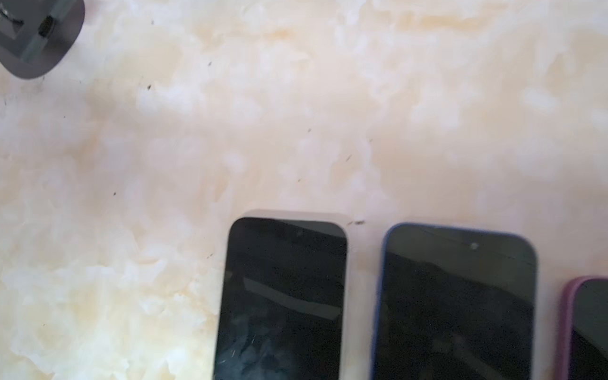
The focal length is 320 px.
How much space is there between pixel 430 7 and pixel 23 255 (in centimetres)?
31.0

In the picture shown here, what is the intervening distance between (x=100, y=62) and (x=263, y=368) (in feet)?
0.772

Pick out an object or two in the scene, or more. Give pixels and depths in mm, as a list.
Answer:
- blue-edged phone [455,334]: 154 mm
- silver-edged phone [279,359]: 165 mm

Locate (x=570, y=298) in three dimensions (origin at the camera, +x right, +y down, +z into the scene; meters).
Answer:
(0.122, 0.048, 0.149)

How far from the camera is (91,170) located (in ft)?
0.719

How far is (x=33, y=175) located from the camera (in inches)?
8.91

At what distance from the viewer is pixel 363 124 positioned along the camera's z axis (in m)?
0.197

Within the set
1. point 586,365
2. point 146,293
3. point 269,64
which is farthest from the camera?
point 269,64

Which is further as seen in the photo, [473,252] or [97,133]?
[97,133]

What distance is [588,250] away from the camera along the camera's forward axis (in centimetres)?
16.2

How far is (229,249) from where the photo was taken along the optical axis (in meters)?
0.181

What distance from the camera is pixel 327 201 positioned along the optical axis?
189mm

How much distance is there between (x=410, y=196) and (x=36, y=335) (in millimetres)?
253

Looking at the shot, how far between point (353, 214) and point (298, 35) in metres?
0.117

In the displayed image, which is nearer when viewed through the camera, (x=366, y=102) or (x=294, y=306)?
(x=294, y=306)

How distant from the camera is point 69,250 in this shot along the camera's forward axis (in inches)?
8.12

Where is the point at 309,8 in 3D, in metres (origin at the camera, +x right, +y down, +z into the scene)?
(0.003, -0.110, 0.223)

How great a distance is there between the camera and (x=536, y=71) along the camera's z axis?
18.9cm
